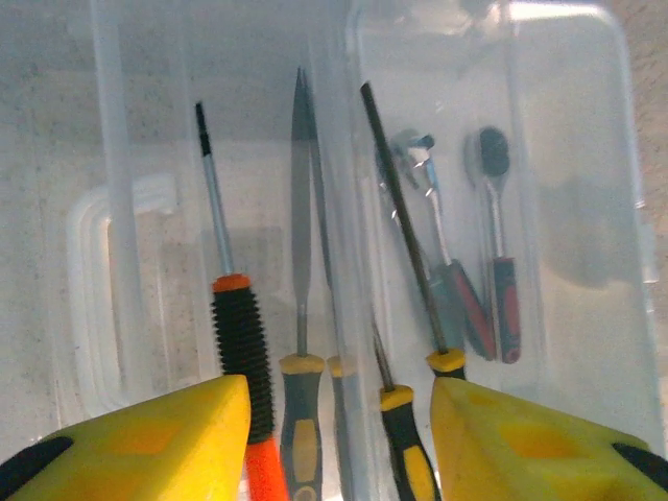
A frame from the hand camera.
Prompt: What's the as-the-crow-flies distance from point column 311, row 302 to point column 497, row 227? (in mm) Digits only.
Response: 131

Prompt: Tell me the distance from the camera to point column 313, row 447. (in mm) Digits only.
Response: 149

Prompt: If I'm looking through this camera, how far away is point column 463, row 212? (in mm) Digits only.
Response: 263

Prompt: For this photo, is point column 142, row 318 or point column 459, row 135 closer to the camera?
Response: point column 142, row 318

